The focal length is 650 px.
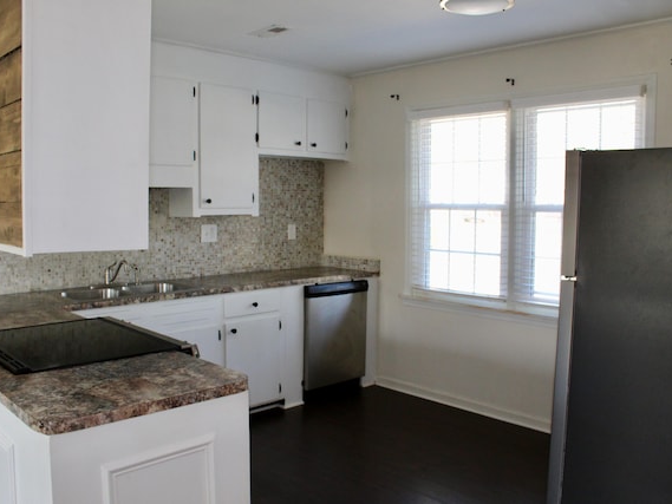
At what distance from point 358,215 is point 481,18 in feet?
6.34

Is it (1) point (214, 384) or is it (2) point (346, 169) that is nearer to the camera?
(1) point (214, 384)

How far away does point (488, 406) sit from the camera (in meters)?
4.20

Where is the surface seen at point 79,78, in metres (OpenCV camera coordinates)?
(-0.70, -0.47, 1.77)

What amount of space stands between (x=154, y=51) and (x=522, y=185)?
2313 millimetres

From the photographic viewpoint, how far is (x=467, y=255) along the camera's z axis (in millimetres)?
4266

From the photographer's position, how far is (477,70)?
4.16 metres

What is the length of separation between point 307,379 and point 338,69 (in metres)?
2.18

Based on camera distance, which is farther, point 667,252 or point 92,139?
point 667,252

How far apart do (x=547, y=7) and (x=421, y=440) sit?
2.39 metres

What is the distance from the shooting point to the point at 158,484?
1702 millimetres

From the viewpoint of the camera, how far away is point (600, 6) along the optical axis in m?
3.14

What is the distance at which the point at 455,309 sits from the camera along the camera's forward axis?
4.34 m

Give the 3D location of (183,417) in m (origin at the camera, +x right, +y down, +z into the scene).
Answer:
(-0.40, 0.44, 1.73)

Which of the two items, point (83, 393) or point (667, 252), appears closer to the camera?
point (83, 393)

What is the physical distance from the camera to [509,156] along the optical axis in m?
3.99

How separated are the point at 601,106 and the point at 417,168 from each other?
1.30 m

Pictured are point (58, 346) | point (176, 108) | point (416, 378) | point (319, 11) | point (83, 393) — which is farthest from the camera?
point (416, 378)

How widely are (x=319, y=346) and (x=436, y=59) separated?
207cm

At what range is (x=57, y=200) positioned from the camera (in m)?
1.76

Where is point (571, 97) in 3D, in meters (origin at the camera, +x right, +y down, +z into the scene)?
(1.33, -0.87, 3.71)

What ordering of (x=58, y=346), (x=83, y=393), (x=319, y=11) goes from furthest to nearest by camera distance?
(x=319, y=11), (x=58, y=346), (x=83, y=393)

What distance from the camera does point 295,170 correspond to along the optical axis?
5.01 m
